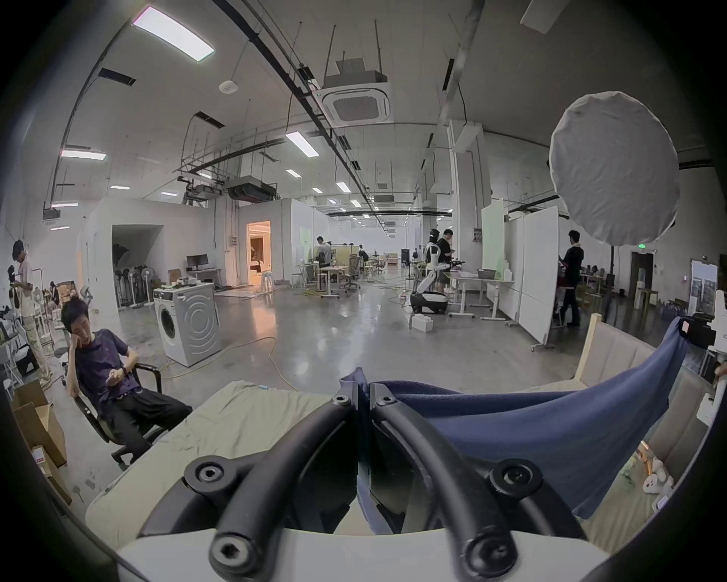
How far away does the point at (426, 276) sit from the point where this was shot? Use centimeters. 398.5 cm
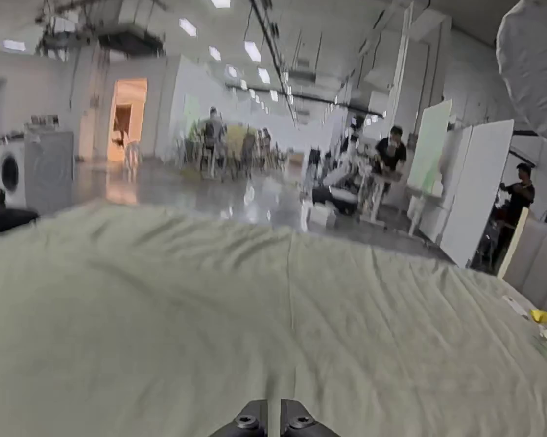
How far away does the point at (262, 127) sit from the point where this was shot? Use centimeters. 722.5 cm
